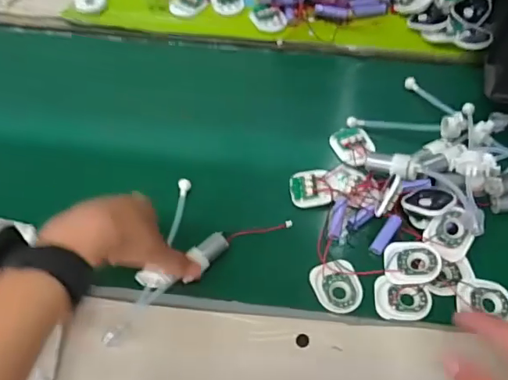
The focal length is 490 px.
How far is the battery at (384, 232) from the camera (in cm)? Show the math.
Edge pixels: (399, 215), (373, 254)
Actual span: about 5.2 cm
Span in pixels = sqrt((399 - 373)^2 + (254 - 215)^2) = 47 px
Distance from the camera = focal length * actual span / span in pixels = 490 * 5.2 / 47 = 54.2 cm
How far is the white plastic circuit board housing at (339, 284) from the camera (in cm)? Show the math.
Edge pixels: (338, 259), (338, 315)
Actual span: about 5.9 cm
Span in pixels = 315 - 259 = 56 px
Distance from the camera = focal length * actual span / span in pixels = 490 * 5.9 / 56 = 51.6 cm
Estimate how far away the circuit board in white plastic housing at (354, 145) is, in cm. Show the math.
Edge pixels: (330, 147), (375, 147)
Actual span: about 5.7 cm
Span in pixels = 375 - 330 = 45 px
Distance from the camera = focal length * actual span / span in pixels = 490 * 5.7 / 45 = 62.1 cm
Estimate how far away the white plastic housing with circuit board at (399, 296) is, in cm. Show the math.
Edge pixels: (374, 299), (432, 299)
Actual span: about 6.1 cm
Span in pixels = 432 - 374 = 58 px
Distance from the camera = focal length * actual span / span in pixels = 490 * 6.1 / 58 = 51.5 cm
